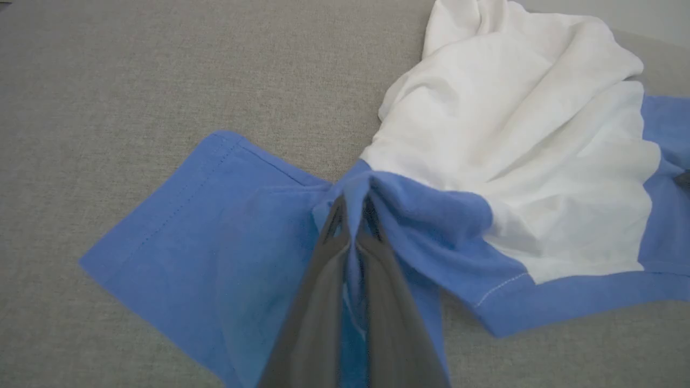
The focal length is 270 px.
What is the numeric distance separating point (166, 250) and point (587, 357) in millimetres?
239

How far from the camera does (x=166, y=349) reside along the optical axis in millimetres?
122

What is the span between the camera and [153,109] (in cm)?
18.0

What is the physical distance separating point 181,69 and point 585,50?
34.2 centimetres

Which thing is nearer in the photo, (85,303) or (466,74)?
(85,303)

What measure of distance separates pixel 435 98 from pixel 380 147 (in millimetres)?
63

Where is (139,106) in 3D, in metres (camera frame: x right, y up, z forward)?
(-0.142, 0.055, 0.181)

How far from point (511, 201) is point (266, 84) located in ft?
0.608

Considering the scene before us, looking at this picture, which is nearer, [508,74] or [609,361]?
[609,361]

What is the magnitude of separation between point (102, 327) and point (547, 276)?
0.239 metres

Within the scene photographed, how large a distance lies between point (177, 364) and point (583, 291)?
0.226m

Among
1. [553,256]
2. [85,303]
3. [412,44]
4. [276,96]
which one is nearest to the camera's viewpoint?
[85,303]

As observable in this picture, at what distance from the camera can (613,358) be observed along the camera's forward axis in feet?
0.453

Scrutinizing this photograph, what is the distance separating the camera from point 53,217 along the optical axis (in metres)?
0.141

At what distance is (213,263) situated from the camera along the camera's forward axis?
0.138 m

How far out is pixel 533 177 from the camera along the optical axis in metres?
0.160

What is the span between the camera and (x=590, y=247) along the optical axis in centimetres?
15.8

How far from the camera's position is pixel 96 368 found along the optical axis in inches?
4.52

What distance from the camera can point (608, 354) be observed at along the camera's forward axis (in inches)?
5.45

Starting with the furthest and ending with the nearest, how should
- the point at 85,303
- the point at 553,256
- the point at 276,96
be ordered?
the point at 276,96, the point at 553,256, the point at 85,303

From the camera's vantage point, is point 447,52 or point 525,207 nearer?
point 525,207

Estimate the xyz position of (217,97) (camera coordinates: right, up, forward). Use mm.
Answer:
(-91, 63, 189)

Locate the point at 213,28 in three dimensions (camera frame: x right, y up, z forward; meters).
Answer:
(-0.114, 0.137, 0.228)
